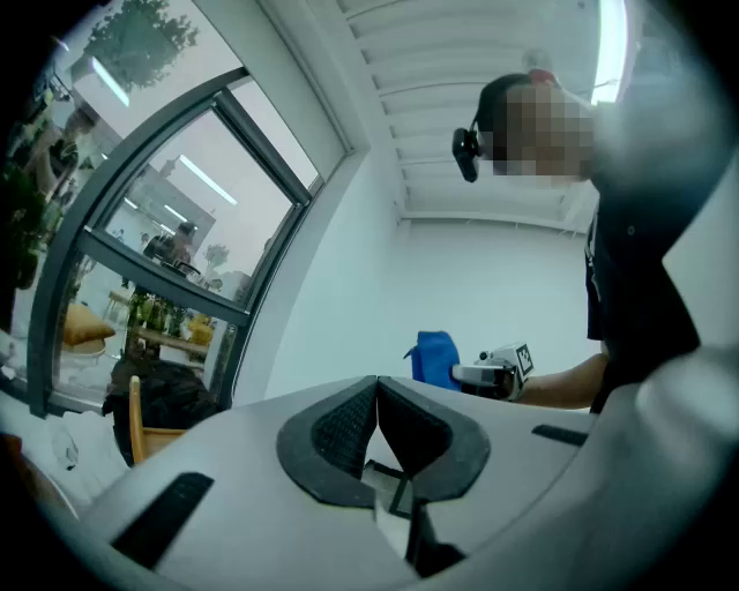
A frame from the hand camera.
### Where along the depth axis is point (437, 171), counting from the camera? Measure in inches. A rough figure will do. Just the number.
61

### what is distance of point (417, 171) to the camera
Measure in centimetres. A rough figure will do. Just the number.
162

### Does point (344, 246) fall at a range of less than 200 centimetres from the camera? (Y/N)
Y

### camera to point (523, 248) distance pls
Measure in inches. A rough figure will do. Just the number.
57

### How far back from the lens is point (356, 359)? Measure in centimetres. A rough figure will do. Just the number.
127

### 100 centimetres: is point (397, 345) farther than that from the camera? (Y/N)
Y

